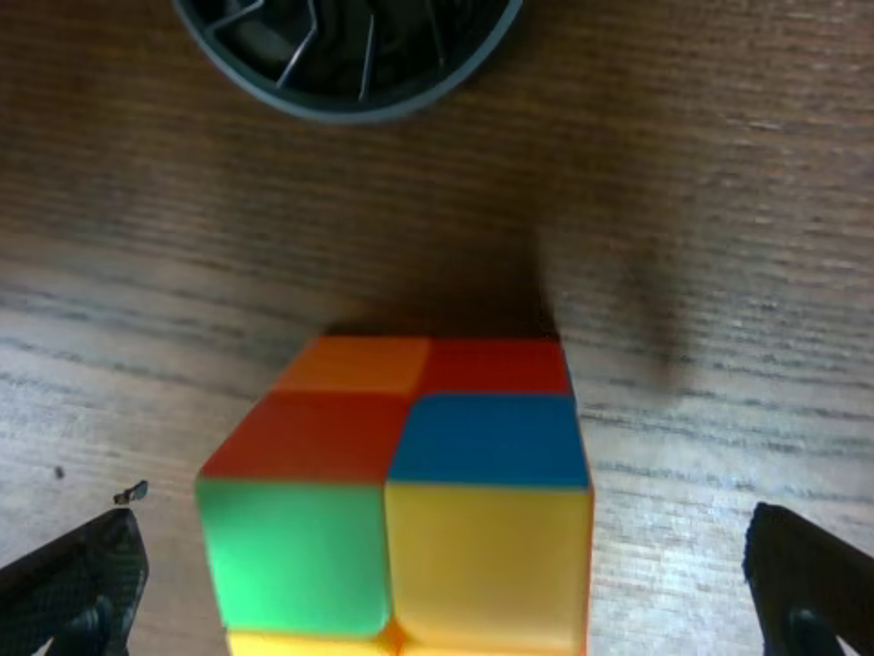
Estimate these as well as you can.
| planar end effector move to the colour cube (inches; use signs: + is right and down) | [0, -1] |
